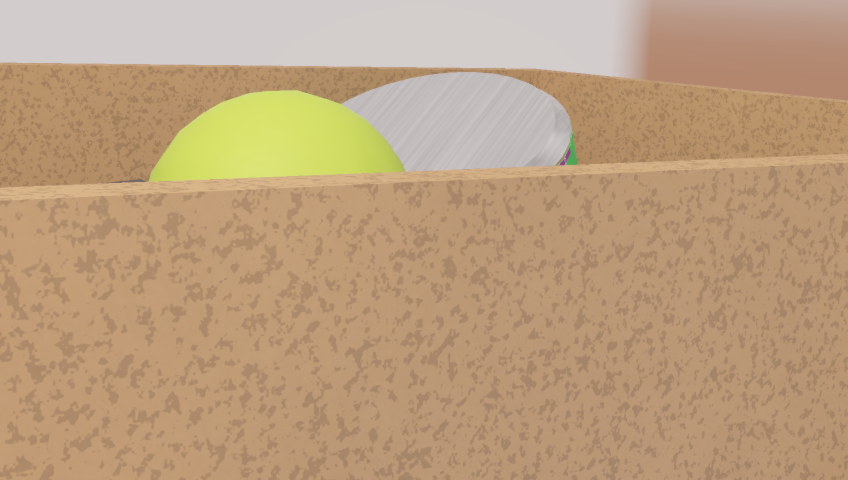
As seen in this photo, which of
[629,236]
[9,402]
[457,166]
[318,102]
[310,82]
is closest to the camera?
[9,402]

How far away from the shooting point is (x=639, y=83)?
512mm

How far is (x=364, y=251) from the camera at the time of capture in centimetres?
20.8

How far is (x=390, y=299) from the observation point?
0.697 feet

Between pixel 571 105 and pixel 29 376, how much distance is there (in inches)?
14.75

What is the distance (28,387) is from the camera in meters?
0.182

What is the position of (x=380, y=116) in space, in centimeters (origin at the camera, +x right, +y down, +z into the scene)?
(-1.3, -3.6, 46.0)

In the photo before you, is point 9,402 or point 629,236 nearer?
point 9,402

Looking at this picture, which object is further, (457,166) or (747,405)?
(457,166)

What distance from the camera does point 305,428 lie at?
0.207m

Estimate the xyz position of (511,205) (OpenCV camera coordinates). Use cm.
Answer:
(1.3, -0.5, 22.3)

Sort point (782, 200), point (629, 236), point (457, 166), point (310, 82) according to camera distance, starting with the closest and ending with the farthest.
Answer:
point (629, 236), point (782, 200), point (457, 166), point (310, 82)

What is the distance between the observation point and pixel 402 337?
0.704 feet

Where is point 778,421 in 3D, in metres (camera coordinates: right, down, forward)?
(0.061, 0.031, 0.268)

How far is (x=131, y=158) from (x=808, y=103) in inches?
7.88

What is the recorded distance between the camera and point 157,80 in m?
0.464

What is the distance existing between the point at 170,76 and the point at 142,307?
0.286 metres

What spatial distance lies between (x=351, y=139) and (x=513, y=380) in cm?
11.0

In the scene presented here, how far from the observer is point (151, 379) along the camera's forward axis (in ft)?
0.628

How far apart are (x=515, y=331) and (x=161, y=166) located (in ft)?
0.413

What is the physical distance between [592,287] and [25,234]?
9.1 cm

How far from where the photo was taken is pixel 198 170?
12.50 inches

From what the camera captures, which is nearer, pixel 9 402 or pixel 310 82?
pixel 9 402
